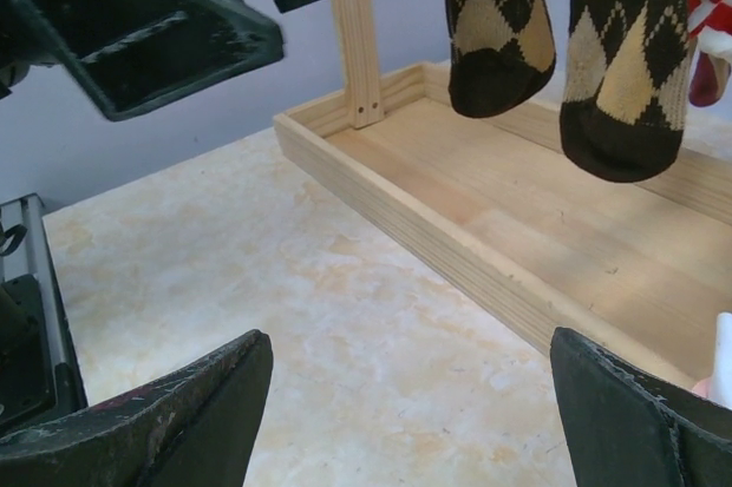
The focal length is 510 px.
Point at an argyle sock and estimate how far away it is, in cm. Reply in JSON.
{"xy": [503, 57], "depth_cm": 27.8}
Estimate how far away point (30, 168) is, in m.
0.638
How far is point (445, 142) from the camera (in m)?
0.622
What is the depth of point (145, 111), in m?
0.198
